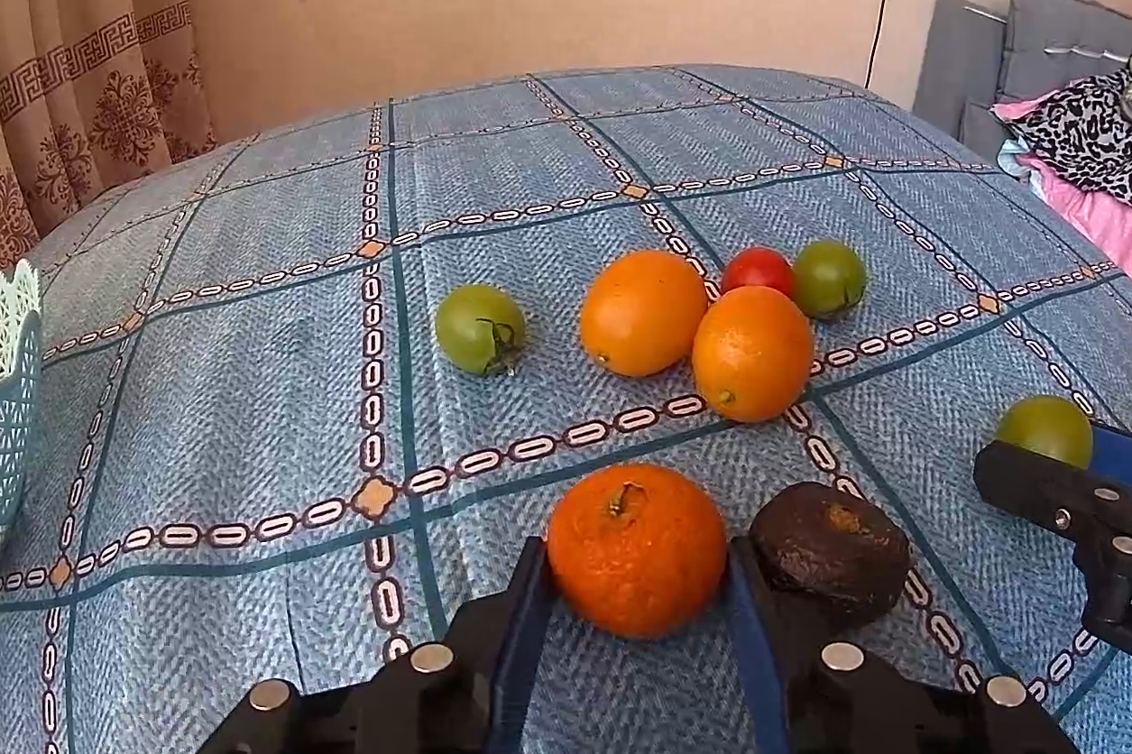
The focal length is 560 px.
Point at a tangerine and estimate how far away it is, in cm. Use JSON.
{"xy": [634, 550], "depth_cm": 10.0}
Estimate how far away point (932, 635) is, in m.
0.119
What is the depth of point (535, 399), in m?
0.165
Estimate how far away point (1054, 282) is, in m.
0.229
